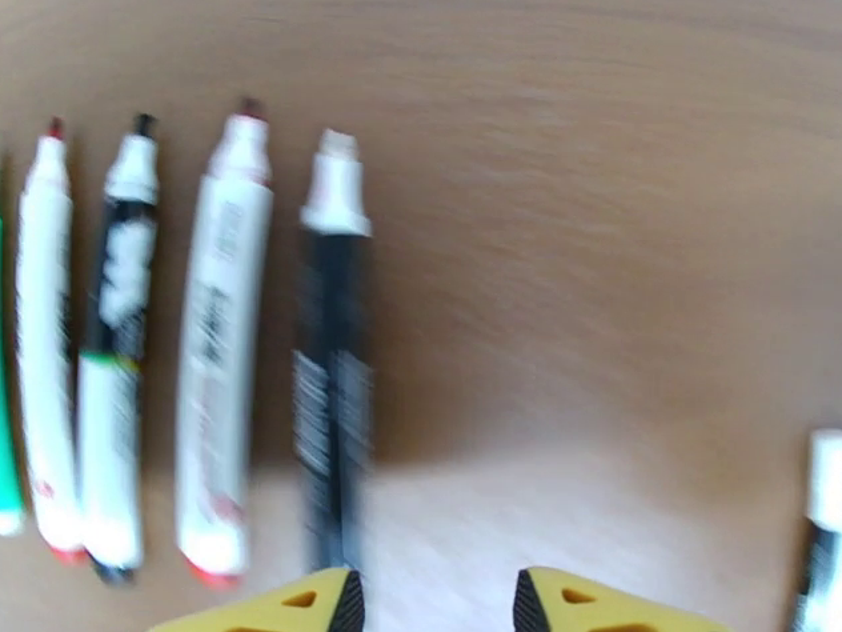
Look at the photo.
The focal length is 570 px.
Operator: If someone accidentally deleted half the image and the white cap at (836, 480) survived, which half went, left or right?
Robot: Left.
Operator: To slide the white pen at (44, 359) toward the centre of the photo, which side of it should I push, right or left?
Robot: Left.
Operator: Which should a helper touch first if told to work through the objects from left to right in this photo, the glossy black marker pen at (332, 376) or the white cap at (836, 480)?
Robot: The glossy black marker pen.
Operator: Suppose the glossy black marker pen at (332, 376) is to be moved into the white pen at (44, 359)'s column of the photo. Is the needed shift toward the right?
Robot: No.
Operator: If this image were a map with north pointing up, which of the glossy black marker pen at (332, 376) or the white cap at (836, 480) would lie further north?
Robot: The glossy black marker pen.
